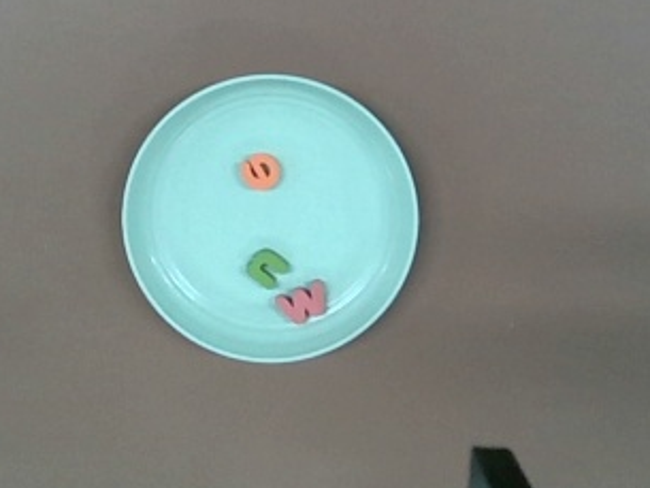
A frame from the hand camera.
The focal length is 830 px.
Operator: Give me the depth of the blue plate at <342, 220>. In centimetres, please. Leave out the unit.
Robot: 57.0
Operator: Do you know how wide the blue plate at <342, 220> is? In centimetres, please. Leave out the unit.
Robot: 19.9
